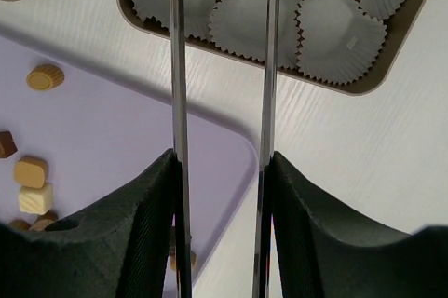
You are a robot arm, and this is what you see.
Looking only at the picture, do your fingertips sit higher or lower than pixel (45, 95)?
Lower.
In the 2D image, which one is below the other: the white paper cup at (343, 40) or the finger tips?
The finger tips.
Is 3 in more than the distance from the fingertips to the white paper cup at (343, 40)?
No.
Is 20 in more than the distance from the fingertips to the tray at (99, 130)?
Yes.
